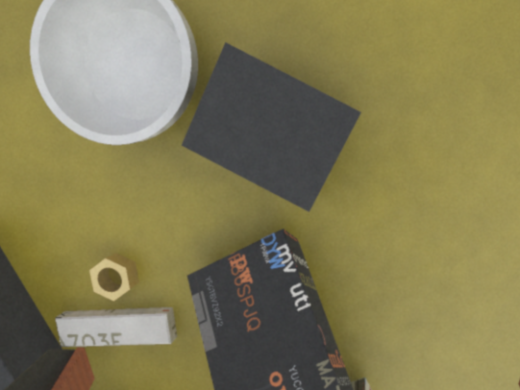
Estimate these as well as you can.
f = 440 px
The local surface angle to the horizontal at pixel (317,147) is 0°.
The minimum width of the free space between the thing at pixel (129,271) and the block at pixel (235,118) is 7.5 cm.
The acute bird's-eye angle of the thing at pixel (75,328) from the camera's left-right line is 6°.
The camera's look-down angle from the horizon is 75°.
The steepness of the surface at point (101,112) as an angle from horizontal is 55°.
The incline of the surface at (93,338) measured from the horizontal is 0°.
